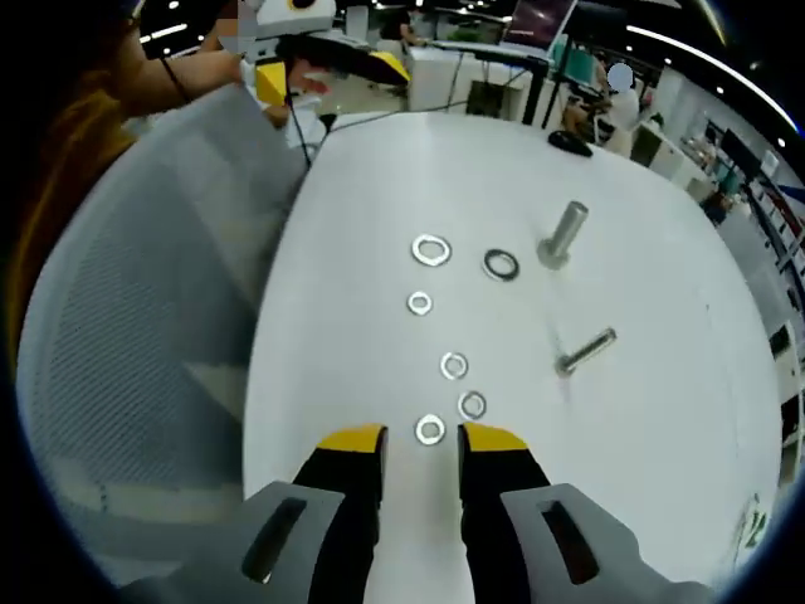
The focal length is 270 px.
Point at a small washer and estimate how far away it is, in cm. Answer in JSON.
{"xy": [420, 239], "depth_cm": 23.4}
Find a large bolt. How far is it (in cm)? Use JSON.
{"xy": [551, 251], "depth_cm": 21.8}
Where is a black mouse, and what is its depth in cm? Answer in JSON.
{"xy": [566, 141], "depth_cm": 38.0}
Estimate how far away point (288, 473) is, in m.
0.13
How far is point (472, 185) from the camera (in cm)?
28.7
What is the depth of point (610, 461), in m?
0.14
